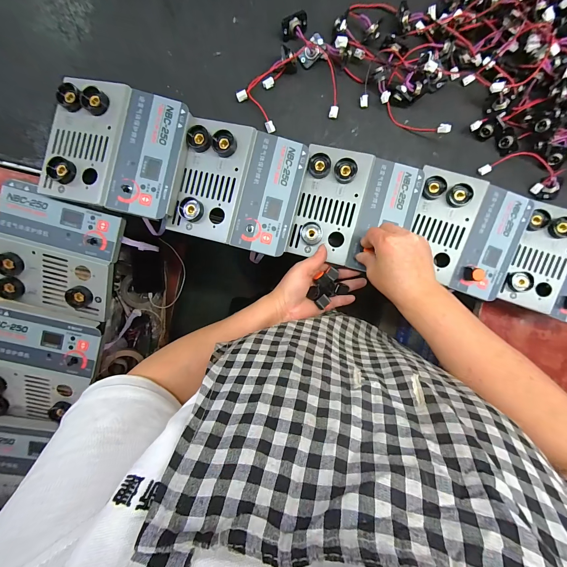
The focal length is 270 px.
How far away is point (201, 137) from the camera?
366mm

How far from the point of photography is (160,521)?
127 mm

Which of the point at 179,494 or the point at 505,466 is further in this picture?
the point at 505,466

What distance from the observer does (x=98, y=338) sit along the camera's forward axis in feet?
1.27

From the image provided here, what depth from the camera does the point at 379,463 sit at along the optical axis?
0.510 feet

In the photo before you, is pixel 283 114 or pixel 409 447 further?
pixel 283 114

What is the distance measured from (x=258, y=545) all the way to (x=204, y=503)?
3.2 centimetres

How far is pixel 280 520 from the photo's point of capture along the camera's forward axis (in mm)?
135

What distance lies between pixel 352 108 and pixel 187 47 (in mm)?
248

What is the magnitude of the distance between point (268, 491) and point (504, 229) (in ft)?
1.50

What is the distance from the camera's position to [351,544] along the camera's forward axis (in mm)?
119

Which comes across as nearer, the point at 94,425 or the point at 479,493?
the point at 479,493

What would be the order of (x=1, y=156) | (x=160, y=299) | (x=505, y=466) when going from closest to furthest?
1. (x=505, y=466)
2. (x=1, y=156)
3. (x=160, y=299)

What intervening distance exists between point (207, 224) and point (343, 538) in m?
0.34

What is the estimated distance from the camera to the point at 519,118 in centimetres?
42.4

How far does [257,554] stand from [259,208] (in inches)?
13.16

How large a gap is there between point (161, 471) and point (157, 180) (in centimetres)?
32.6

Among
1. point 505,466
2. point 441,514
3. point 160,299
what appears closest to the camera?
point 441,514

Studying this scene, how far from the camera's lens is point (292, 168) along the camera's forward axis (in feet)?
1.21

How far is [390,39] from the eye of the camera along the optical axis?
390mm

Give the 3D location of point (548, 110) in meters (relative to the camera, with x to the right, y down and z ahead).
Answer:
(0.395, -0.259, 0.410)

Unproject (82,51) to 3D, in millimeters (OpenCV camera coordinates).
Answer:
(-275, -319, 377)

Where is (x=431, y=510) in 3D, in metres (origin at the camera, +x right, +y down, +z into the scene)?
(0.073, 0.111, 0.135)
